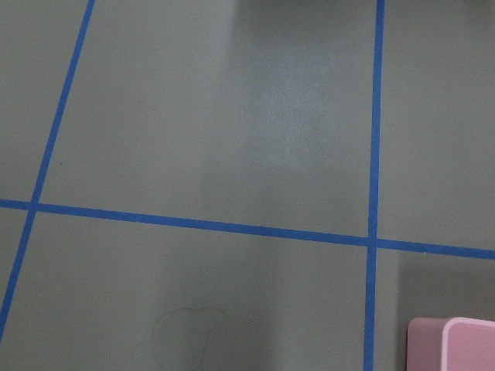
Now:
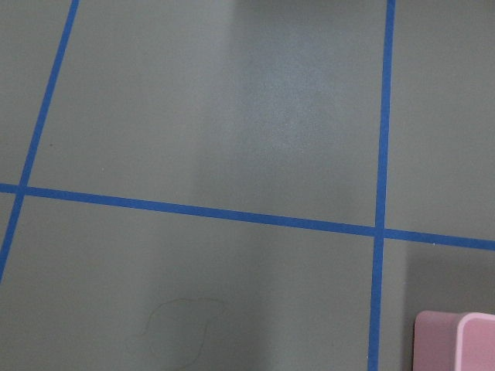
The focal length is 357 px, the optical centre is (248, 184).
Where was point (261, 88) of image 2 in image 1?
[258, 107]
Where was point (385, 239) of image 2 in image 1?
[378, 249]
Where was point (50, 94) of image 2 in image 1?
[60, 116]
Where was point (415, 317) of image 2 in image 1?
[408, 323]
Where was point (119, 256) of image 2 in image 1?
[125, 269]
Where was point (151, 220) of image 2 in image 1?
[156, 234]
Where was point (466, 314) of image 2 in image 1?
[450, 319]
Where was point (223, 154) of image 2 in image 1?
[223, 170]
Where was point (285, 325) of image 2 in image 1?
[283, 333]
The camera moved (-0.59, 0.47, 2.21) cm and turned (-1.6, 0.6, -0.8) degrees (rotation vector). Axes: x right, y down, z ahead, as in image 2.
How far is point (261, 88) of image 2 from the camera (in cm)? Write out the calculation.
Same point in image 1: (258, 107)
Lens distortion: small
Without the rotation = (258, 107) rotated by (1.6, -0.6, 0.8) degrees = (255, 97)
Parallax in y = 97 - 88 = 9 px, too small to triangulate
Depth by eye ≈ 42.1 cm
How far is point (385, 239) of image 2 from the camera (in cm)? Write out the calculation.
Same point in image 1: (378, 249)
Lens distortion: small
Without the rotation = (378, 249) rotated by (1.6, -0.6, 0.8) degrees = (372, 240)
Parallax in x = 372 - 385 = -13 px
Pixels from centre = 372 - 248 = 124 px
Depth = (focal length * move right - pixels from centre * move ahead) / parallax = (357 * (-0.59) - 124 * 2.21) / (-13) = (-210.63 - 274.04) / (-13) = -484.67 / (-13) = 37.3 cm
